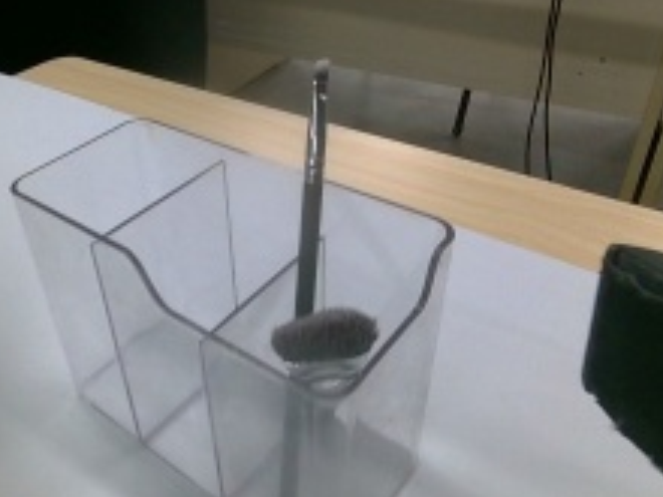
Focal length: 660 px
How far off is the surface at <167, 263> from whoever took this picture? Give it in centimetres.
Answer: 21.7
Distance from camera to the surface at <82, 49>: does it exceed 47 centimeters?
Answer: yes
Of the surface at <176, 477> and the surface at <366, 85>, which one is farther from the camera?
Answer: surface at <366, 85>
Say which is nearer to the lens: the surface at <239, 161> or the surface at <67, 97>.
Answer: surface at <239, 161>
Report the depth value at the surface at <263, 197>. Give it in centimetres.
Answer: 21.7
